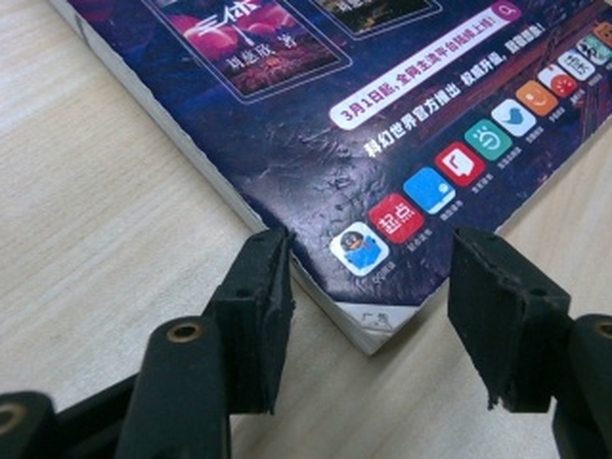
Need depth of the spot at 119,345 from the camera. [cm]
Looks like 10.8 centimeters.

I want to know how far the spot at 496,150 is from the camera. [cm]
12.0 centimeters or so.

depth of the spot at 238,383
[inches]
About 2.7 inches.

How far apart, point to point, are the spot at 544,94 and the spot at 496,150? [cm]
3.9 centimeters or so.

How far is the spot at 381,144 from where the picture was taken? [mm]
The depth is 115 millimeters.

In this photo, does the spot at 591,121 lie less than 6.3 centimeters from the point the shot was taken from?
no

